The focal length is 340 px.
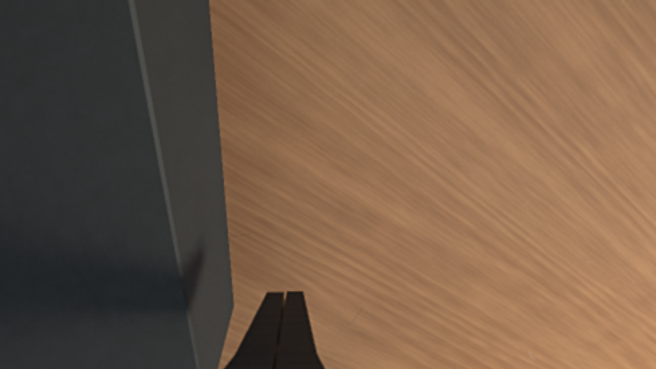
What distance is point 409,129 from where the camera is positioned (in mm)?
150

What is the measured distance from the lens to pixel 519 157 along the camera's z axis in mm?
159

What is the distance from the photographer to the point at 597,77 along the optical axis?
143 mm

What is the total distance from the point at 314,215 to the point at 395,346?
0.380 feet

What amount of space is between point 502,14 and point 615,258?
0.153 metres

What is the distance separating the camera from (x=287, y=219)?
0.558 feet

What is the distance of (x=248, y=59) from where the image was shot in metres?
0.135

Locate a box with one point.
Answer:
[59, 184]

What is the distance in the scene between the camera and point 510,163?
0.524ft

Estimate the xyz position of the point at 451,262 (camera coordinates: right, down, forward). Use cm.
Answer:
(6.8, 4.3, 18.7)

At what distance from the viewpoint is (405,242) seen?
17.9 centimetres

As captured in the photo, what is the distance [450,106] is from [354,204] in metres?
0.061

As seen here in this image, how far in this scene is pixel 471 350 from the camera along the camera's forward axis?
0.738 ft

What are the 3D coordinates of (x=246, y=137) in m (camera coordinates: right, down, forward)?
(-0.035, -0.020, 0.149)

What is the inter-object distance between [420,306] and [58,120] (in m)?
0.192
